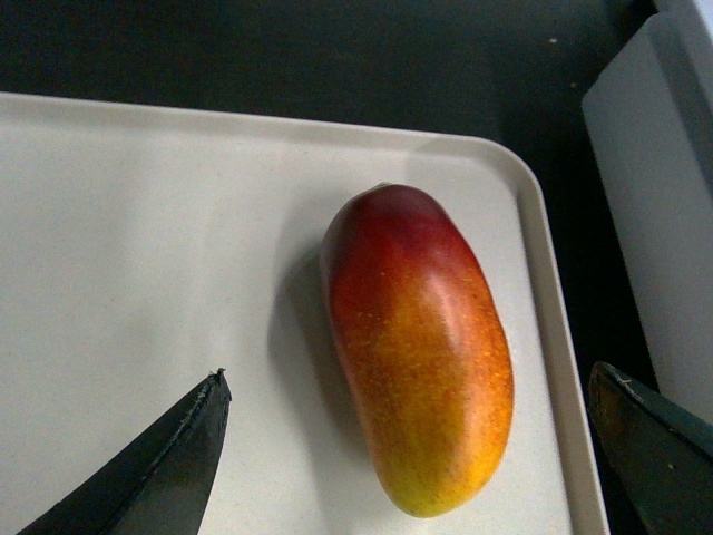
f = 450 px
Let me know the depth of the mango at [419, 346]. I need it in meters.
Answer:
0.133 m
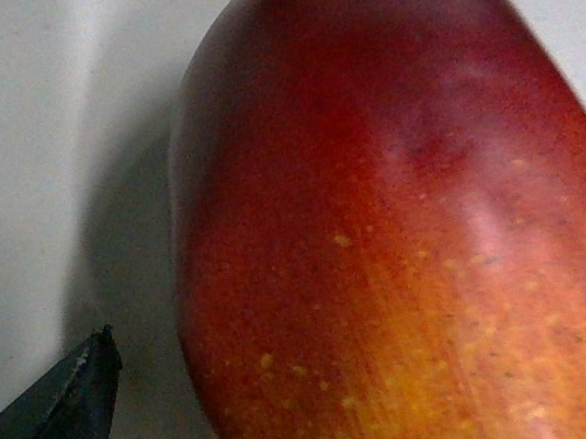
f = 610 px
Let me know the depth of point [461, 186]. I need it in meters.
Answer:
0.060 m
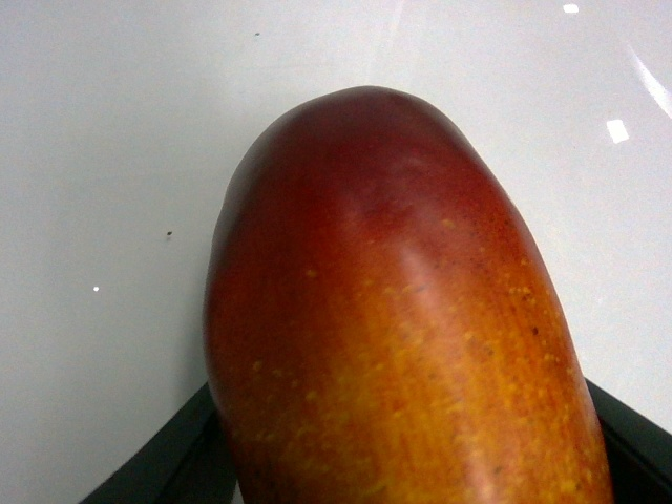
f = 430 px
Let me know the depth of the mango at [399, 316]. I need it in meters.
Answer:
0.058 m
